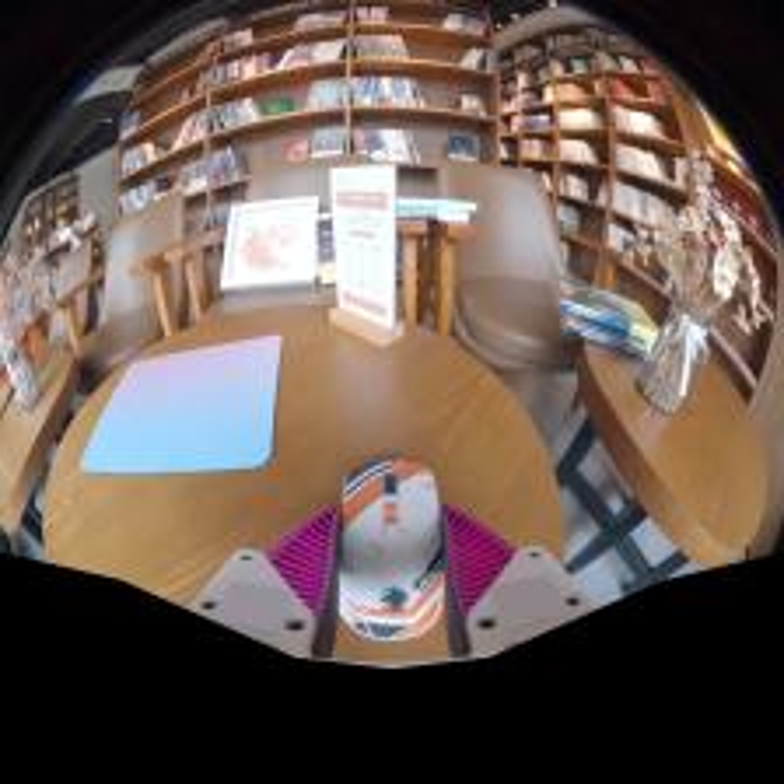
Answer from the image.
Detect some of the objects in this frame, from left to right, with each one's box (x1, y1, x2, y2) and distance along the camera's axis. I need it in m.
1. pink and blue mouse pad: [80, 336, 284, 472]; 0.280 m
2. brown leather chair: [186, 154, 374, 322]; 0.770 m
3. white framed picture: [220, 196, 318, 290]; 0.780 m
4. book: [284, 140, 312, 161]; 1.416 m
5. book: [312, 126, 346, 158]; 1.246 m
6. white menu sign: [329, 164, 396, 329]; 0.288 m
7. brown leather chair: [438, 161, 581, 371]; 0.768 m
8. book: [448, 136, 480, 161]; 1.382 m
9. book: [556, 276, 658, 346]; 0.411 m
10. book: [556, 203, 581, 234]; 2.111 m

